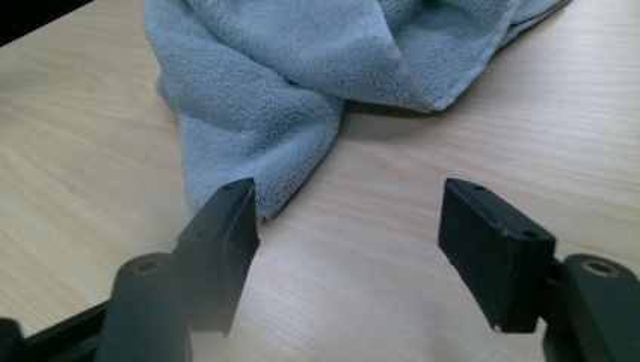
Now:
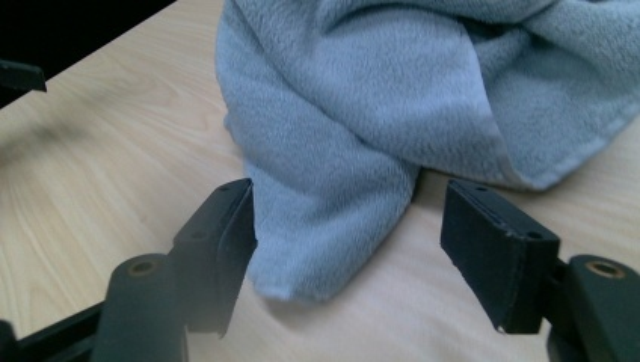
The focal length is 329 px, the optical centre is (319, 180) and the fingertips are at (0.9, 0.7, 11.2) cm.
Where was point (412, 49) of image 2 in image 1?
[327, 1]
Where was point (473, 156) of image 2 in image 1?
[383, 78]
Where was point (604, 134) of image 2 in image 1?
[480, 61]
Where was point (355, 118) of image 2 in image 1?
[282, 61]
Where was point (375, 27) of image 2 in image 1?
out of view
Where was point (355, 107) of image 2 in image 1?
[281, 52]
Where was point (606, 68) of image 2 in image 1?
[475, 12]
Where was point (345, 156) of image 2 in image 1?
[275, 92]
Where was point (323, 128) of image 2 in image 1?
[253, 71]
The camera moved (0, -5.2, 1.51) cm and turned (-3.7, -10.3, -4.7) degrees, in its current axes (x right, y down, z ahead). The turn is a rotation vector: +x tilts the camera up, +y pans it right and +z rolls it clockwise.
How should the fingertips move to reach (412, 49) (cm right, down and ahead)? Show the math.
Match in image 1: (327, 1)
Lens distortion: small
With the camera's turn undone = (327, 1) rotated by (3.7, 10.3, 4.7) degrees = (405, -29)
Parallax in y = -29 − 49 = -78 px
Pixels from centre = -29 − 180 = -209 px
Depth = (focal length × move down − pixels from centre × move ahead) / parallax = (329 × (-5.2) − (-209) × 1.51) / (-78) = (-1710.8 − (-315.59)) / (-78) = -1395.21 / (-78) = 17.9 cm
Right of the camera = (x − centre x) × depth / focal length = (412 − 319) × 17.9 / 329 = 5.1 cm
Down from the camera = (y − centre y) × depth / focal length = (49 − 180) × 17.9 / 329 = -7.1 cm
From the fingertips = (right, down, depth) − fingertips = (5.1, -7.1, 17.9) − (0.9, 0.7, 11.2) = (4.2, -7.8, 6.7) cm
Between the fingers? no
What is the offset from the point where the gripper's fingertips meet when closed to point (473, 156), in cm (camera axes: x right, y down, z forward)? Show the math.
Match in image 1: (383, 78)
Lens distortion: small
With the camera's turn undone = (383, 78) rotated by (3.7, 10.3, 4.7) degrees = (460, 56)
Parallax in y = 56 − 156 = -100 px
Pixels from centre = 56 − 180 = -124 px
Depth = (focal length × move down − pixels from centre × move ahead) / parallax = (329 × (-5.2) − (-124) × 1.51) / (-100) = (-1710.8 − (-187.24)) / (-100) = -1523.56 / (-100) = 15.2 cm
Right of the camera = (x − centre x) × depth / focal length = (473 − 319) × 15.2 / 329 = 7.1 cm
Down from the camera = (y − centre y) × depth / focal length = (156 − 180) × 15.2 / 329 = -1.1 cm
From the fingertips = (right, down, depth) − fingertips = (7.1, -1.1, 15.2) − (0.9, 0.7, 11.2) = (6.2, -1.8, 4.0) cm
Between the fingers? no
